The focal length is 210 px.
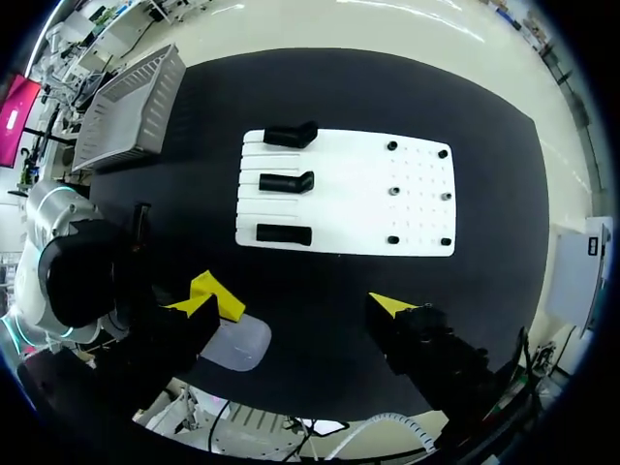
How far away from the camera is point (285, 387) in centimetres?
26.0

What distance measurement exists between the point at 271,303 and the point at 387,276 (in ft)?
0.510

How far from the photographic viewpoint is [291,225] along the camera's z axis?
9.88 inches

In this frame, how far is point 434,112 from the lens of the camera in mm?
229

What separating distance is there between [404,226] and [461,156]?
15.6 centimetres

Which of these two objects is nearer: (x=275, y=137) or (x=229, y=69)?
(x=275, y=137)

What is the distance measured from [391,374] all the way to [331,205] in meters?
0.282

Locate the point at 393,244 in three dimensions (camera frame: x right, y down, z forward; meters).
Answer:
(0.118, 0.023, 0.234)

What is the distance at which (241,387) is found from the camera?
0.269 metres

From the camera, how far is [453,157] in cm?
22.6

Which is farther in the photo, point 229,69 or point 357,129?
point 229,69

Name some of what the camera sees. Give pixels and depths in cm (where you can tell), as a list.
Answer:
- case [238, 346]
- white board [349, 208]: 24.2 cm

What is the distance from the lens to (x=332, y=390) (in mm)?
249

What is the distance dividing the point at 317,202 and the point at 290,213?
0.035m

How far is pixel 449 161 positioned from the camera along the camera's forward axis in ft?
0.728

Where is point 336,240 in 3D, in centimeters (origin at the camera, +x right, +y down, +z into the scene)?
(4.6, 1.7, 24.4)

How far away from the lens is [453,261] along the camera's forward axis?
8.95 inches
